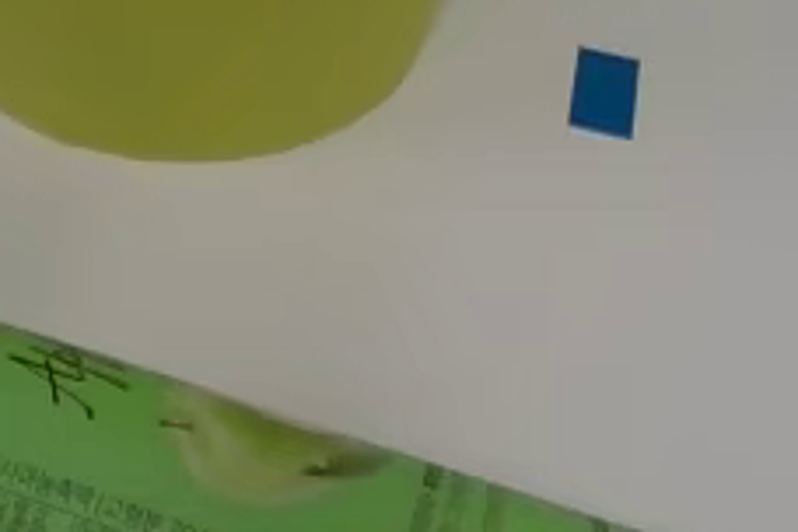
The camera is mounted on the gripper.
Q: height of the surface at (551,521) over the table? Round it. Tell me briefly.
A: It's 6 cm up.
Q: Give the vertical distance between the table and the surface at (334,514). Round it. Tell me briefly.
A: Its height is 6 cm.
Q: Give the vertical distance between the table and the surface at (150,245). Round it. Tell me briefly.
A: Its height is 0 cm.
